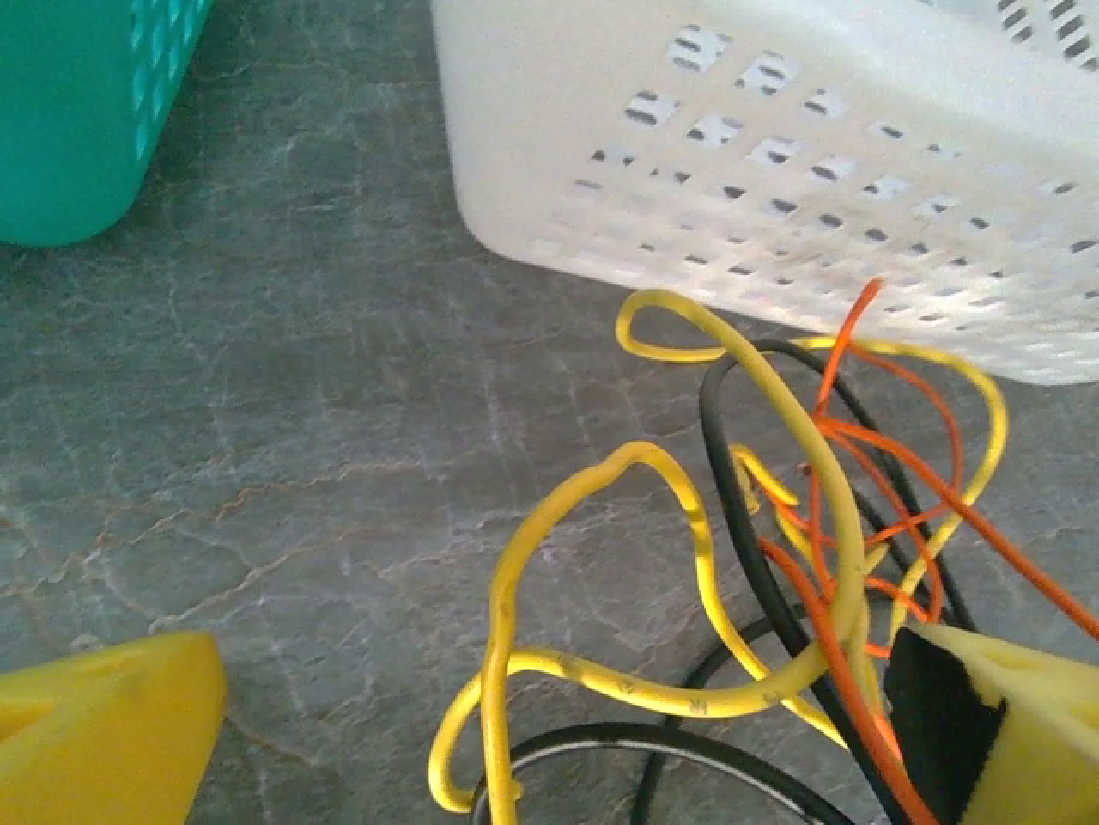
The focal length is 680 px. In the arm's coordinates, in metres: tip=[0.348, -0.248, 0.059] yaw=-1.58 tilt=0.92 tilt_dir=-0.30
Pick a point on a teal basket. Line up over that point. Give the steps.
Teal basket: at (90, 67)
Where the gripper would land: (473, 677)
Offset right in the picture: about -0.072 m
Offset up in the picture: about 0.076 m
Picture right, in the arm's axes = (cos(yaw), sin(yaw)) = (cos(-1.58), sin(-1.58)) = (-0.009, -1.000)
Picture up, in the arm's axes = (-sin(yaw), cos(yaw)) = (1.000, -0.009)
Move = offset right * picture right + offset up * picture up = -0.072 * (-0.009, -1.000) + 0.076 * (1.000, -0.009) = (0.077, 0.071) m
Goal = tip + move = (0.348, -0.248) + (0.077, 0.071) = (0.425, -0.177) m
Distance to move = sqrt(0.077^2 + 0.071^2) = 0.105 m
Lined up before the move (within 0.02 m)? 0.105 >= 0.02, so no
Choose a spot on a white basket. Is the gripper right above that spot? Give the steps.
White basket: at (749, 155)
Where the gripper would land: (473, 677)
Offset right in the picture: about 0.022 m
Offset up in the picture: about 0.071 m
Picture right, in the arm's axes = (cos(yaw), sin(yaw)) = (cos(-1.58), sin(-1.58)) = (-0.009, -1.000)
Picture up, in the arm's axes = (-sin(yaw), cos(yaw)) = (1.000, -0.009)
Move = offset right * picture right + offset up * picture up = 0.022 * (-0.009, -1.000) + 0.071 * (1.000, -0.009) = (0.071, -0.023) m
Goal = tip + move = (0.348, -0.248) + (0.071, -0.023) = (0.419, -0.271) m
Distance to move = sqrt(0.071^2 + (-0.023)^2) = 0.075 m
Lined up (within 0.02 m)? 0.075 >= 0.02, so no
